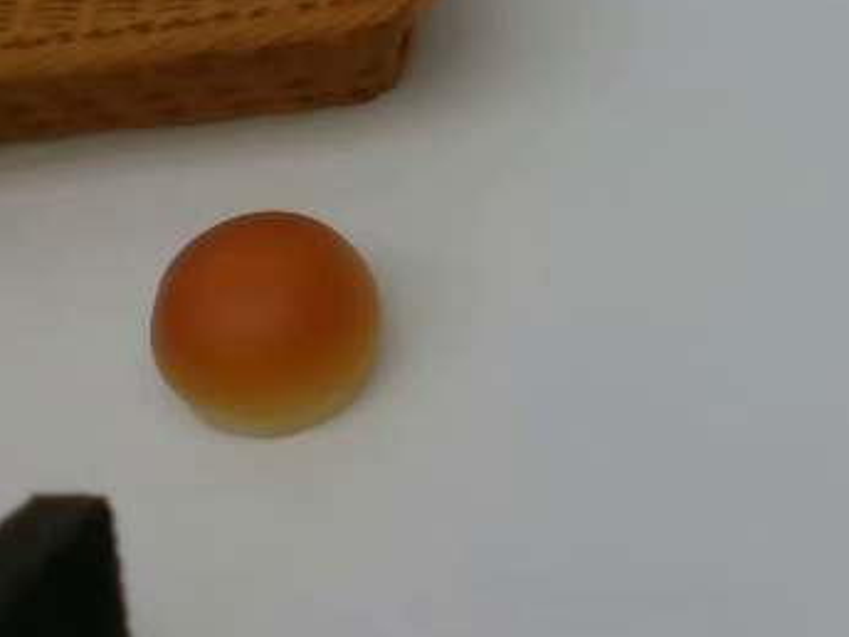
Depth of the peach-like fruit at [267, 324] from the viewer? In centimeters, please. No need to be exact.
About 42 cm.
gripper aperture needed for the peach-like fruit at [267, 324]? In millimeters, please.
About 66 mm.
